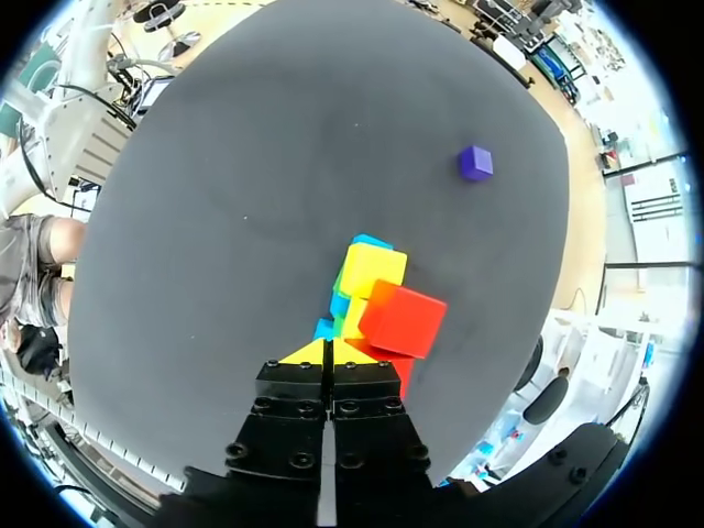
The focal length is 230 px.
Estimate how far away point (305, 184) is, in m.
0.210
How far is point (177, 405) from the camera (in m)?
0.186
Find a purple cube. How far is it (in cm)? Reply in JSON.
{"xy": [475, 160], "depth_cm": 21.1}
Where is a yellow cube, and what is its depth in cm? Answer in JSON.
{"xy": [370, 264], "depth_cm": 12.7}
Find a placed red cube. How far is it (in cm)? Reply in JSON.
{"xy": [402, 363], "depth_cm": 9.8}
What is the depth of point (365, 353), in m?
0.098
